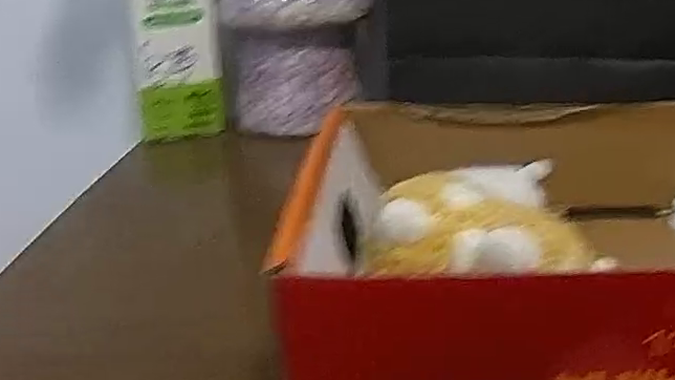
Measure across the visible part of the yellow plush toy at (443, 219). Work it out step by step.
Actual size ≈ 8.1 cm
Opposite edges: (374, 221), (559, 216)
Apparent size = √((559 − 374)² + (221 − 216)²) = 185 px
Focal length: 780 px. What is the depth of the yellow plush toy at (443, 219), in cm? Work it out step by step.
Depth = focal length × actual size / apparent size = 780 × 8.1 / 185 = 34.2 cm
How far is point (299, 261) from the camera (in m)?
0.27
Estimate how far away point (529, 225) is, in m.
0.33
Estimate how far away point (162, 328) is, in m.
0.37
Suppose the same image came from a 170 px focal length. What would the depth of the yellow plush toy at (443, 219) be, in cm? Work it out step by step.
Depth = focal length × actual size / apparent size = 170 × 8.1 / 185 = 7.4 cm
